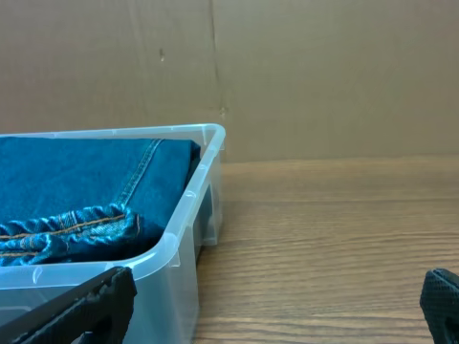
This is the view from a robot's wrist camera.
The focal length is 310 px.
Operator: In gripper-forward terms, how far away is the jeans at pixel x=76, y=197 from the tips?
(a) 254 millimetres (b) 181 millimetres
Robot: b
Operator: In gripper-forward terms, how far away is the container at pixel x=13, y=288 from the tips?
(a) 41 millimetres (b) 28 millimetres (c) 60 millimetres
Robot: c
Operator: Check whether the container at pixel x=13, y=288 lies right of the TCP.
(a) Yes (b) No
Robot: b
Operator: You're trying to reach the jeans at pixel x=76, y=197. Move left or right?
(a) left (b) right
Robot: a
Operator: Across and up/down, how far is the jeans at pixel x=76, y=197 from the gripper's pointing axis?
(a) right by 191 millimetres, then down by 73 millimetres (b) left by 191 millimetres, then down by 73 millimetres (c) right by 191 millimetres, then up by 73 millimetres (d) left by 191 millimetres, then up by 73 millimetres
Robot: b
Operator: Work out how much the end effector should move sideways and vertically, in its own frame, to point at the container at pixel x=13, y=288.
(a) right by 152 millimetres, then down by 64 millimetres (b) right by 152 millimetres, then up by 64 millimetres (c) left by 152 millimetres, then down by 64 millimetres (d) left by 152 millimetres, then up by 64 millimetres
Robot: c
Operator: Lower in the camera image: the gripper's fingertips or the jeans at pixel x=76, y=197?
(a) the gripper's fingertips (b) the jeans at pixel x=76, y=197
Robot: a
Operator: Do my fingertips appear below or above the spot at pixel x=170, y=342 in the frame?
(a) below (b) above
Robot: b
